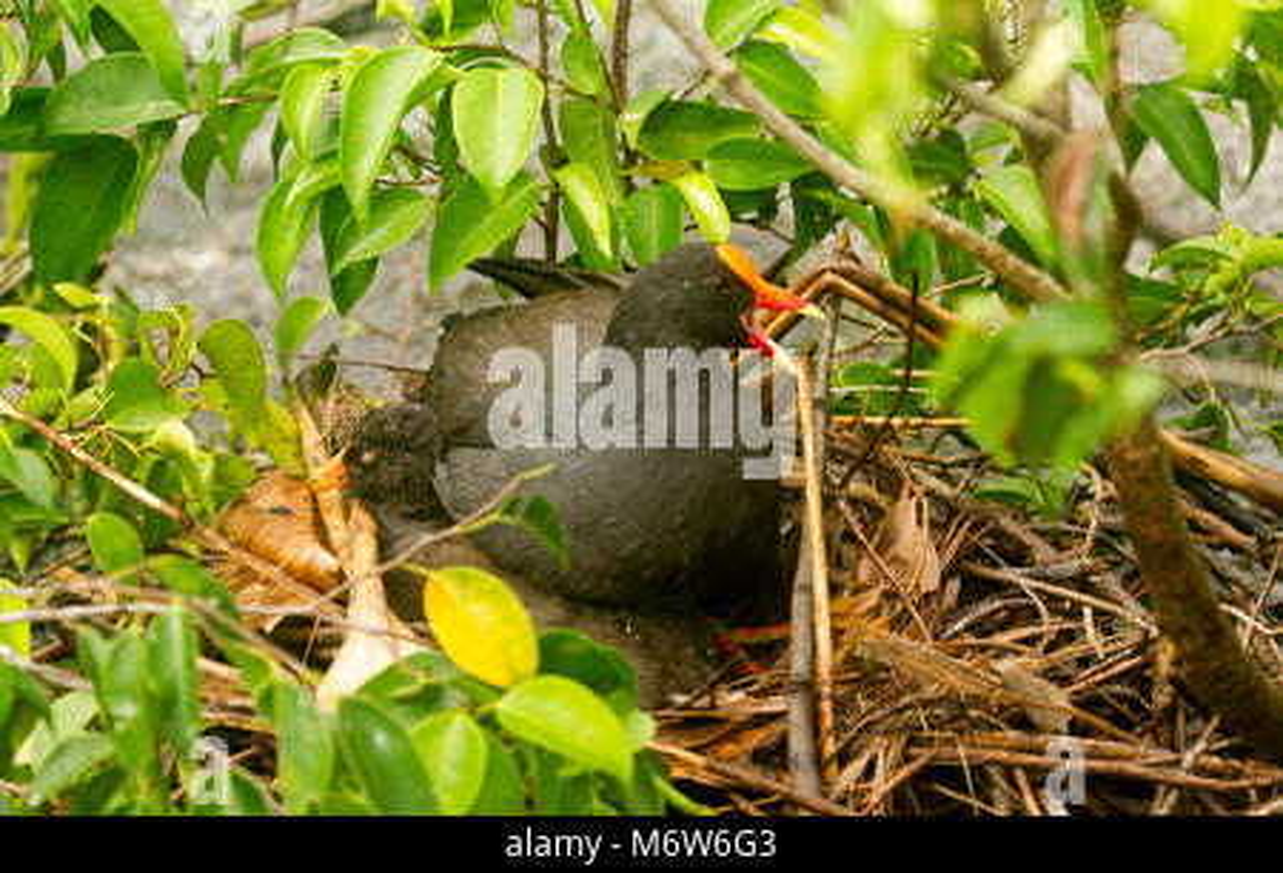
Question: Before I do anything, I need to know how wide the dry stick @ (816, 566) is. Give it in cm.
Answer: 0.9 centimeters

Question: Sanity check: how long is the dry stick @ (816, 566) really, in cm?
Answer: 22.6 centimeters

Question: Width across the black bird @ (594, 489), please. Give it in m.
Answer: 0.199 meters

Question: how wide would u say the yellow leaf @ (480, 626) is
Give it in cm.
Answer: 3.7 centimeters

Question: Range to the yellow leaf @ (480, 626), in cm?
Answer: 88.8 centimeters

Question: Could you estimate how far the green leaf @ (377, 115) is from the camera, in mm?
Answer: 1093 millimeters

